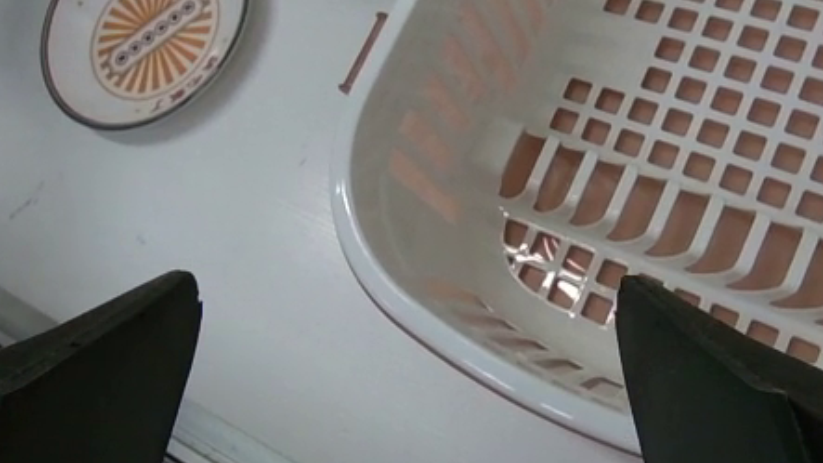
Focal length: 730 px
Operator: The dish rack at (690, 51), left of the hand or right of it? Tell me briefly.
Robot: The dish rack at (690, 51) lies to the gripper's right.
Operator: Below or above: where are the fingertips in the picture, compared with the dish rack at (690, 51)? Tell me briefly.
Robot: The fingertips appear below the dish rack at (690, 51) in the picture.
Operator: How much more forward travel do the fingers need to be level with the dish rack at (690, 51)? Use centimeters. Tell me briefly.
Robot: The axial distance from the jaws to the dish rack at (690, 51) is 27.8 cm.
